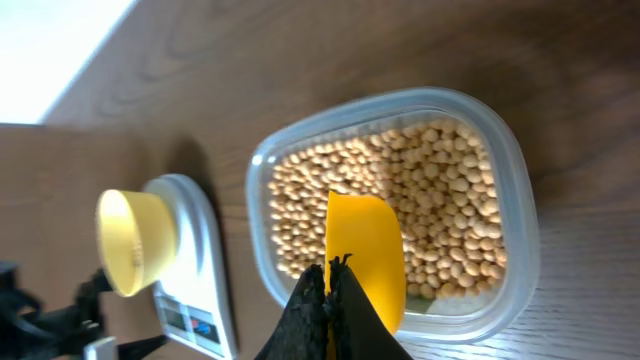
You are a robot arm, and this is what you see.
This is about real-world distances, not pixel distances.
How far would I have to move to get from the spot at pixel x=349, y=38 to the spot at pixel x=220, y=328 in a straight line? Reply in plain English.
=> Just about 32.5 cm.
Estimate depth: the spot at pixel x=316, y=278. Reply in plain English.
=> Maybe 8.7 cm.
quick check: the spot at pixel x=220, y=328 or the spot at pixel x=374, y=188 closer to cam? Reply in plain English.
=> The spot at pixel x=374, y=188 is nearer the lens.
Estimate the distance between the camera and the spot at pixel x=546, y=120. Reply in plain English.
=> Its depth is about 17.2 cm.
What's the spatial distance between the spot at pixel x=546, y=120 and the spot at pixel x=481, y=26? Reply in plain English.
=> Looks like 6.6 cm.
